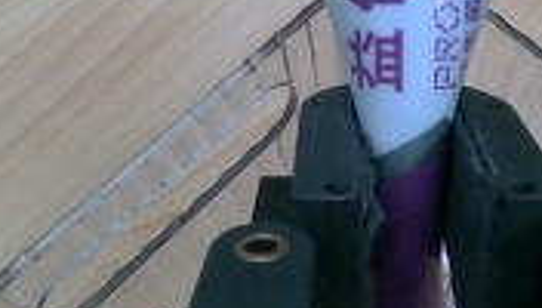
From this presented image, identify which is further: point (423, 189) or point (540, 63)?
point (540, 63)

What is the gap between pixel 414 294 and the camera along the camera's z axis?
0.091 meters

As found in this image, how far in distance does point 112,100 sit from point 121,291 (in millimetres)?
69

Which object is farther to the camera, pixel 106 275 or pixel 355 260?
pixel 106 275

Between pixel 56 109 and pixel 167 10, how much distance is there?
55 mm

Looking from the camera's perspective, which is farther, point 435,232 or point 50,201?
point 50,201

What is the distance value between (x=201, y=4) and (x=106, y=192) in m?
0.081

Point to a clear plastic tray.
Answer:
(189,158)

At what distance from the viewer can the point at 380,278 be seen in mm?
92

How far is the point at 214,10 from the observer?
256 mm

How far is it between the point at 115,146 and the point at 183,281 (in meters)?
0.054

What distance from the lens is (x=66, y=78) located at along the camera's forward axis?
9.83 inches

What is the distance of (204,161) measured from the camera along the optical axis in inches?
9.02

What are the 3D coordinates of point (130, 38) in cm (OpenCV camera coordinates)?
(-5.2, -4.4, 25.5)

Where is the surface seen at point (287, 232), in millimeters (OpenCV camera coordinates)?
(2, 9, 75)

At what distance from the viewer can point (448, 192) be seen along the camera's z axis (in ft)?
0.306

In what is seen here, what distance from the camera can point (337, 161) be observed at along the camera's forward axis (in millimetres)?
83

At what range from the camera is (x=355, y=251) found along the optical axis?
7.8cm
